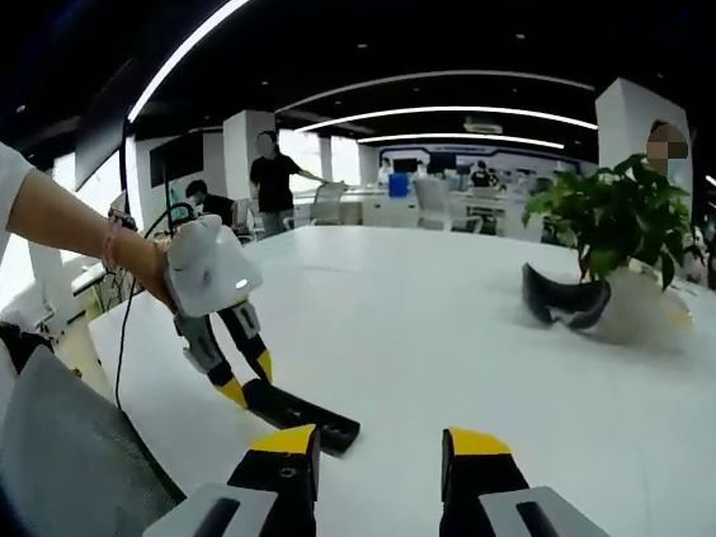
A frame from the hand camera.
> Estimate the camera's range to the spot at column 389, row 215. Measure in m.
2.77
> Let me know whether the spot at column 292, row 94 is farther from the camera than 6.1 metres. Write 1 for yes and 0 for no.
0
> the spot at column 321, row 309 or the spot at column 491, row 121 nearer to camera
spot at column 321, row 309
> Depth-wise, the spot at column 537, row 164 or the spot at column 423, row 298: which comes first?
spot at column 423, row 298
> depth of the spot at column 573, row 394
Measure in m.
0.22
> Distance between the spot at column 423, row 298 and the spot at column 491, row 121 please
Measure in m.
5.48
> need distance the spot at column 573, row 394 to the spot at column 537, row 164
Measure in m.
5.64
